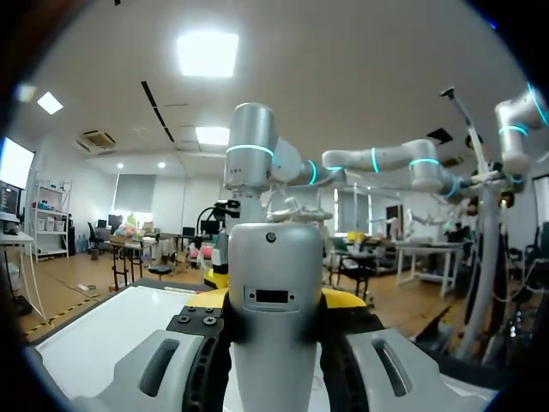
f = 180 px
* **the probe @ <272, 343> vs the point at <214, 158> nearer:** The probe @ <272, 343>
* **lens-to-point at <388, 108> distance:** 1.92m
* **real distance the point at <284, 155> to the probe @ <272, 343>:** 0.40m
